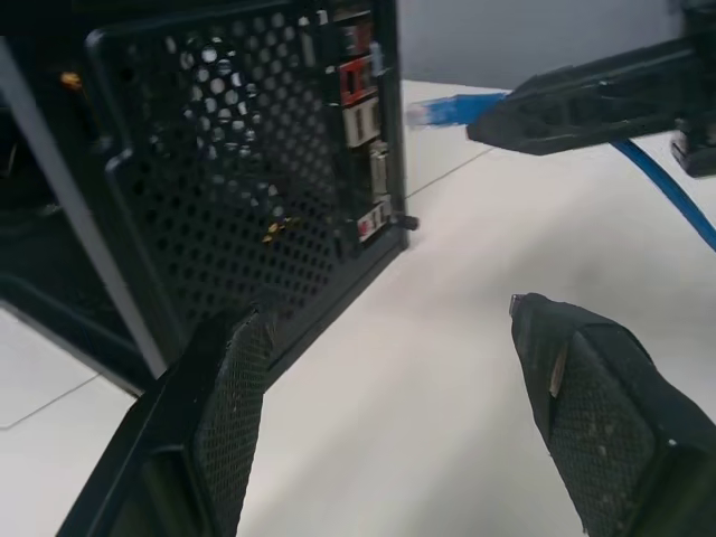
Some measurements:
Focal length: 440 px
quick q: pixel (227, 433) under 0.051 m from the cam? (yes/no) No
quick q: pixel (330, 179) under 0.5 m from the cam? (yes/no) Yes
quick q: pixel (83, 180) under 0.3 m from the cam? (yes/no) Yes
